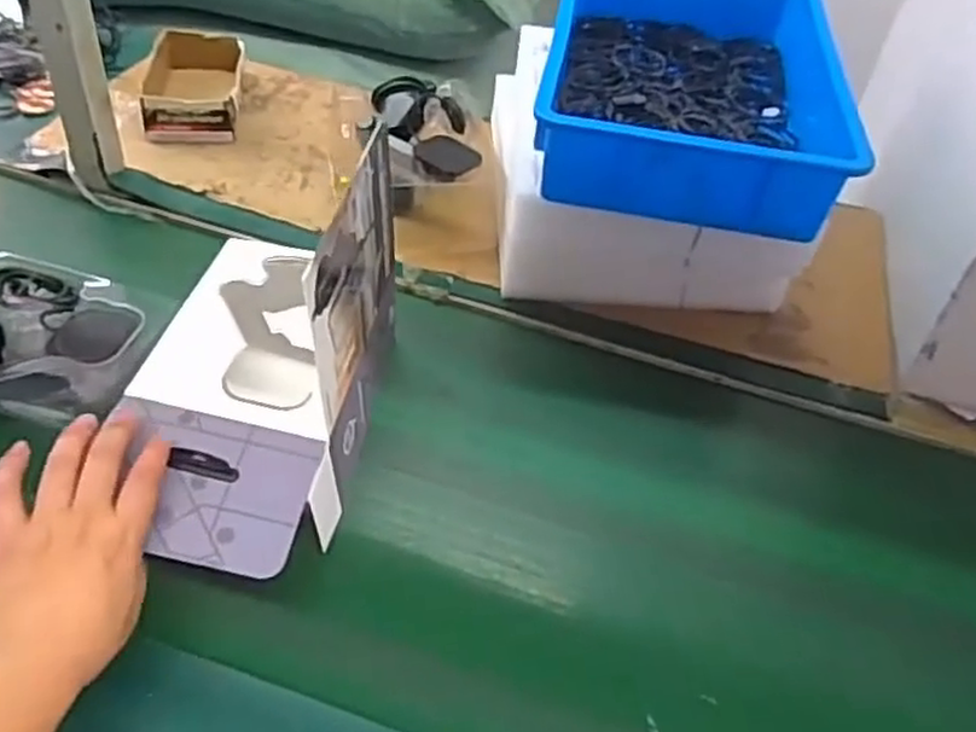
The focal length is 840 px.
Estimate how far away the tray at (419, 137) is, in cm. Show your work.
Opposite edges: (404, 75), (444, 183)
Physical size ≈ 12.1 cm
Size in pixels = √((444 − 404)² + (183 − 75)²) = 115 px
Depth = focal length × physical size / size in pixels = 840 × 12.1 / 115 = 88.4 cm
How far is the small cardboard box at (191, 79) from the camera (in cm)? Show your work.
Opposite edges: (189, 30), (189, 143)
Physical size ≈ 13.5 cm
Size in pixels = 143 − 30 = 113 px
Depth = focal length × physical size / size in pixels = 840 × 13.5 / 113 = 100.4 cm
